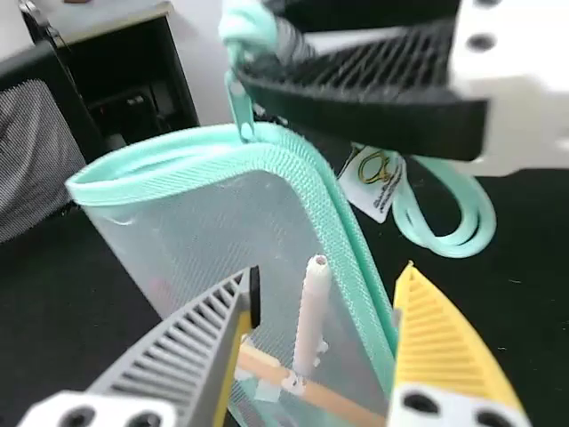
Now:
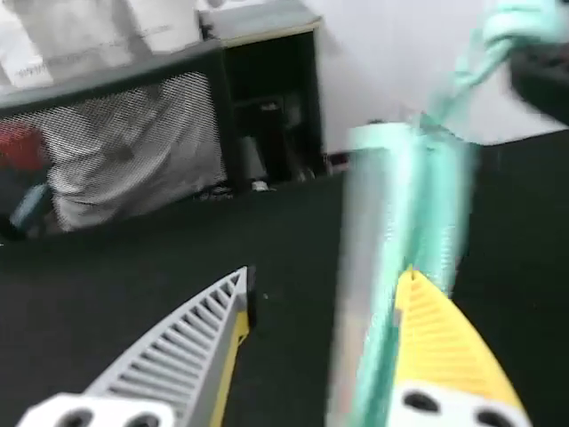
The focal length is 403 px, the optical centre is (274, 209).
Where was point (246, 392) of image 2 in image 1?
hidden
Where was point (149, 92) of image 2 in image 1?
out of view
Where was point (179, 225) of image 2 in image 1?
[51, 243]
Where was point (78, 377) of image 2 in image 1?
out of view
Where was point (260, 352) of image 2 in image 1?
hidden
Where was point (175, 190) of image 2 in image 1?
[46, 208]
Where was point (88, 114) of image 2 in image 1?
out of view
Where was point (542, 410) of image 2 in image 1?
hidden
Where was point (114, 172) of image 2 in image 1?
out of view
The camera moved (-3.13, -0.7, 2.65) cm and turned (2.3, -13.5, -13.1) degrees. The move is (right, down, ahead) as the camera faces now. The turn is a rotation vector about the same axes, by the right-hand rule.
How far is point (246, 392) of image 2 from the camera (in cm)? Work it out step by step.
Same point in image 1: hidden, so can't triangulate
Depth by eye: about 30.9 cm
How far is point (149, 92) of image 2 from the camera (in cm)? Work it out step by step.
Same point in image 1: out of view, so can't triangulate
Depth by eye: about 64.2 cm
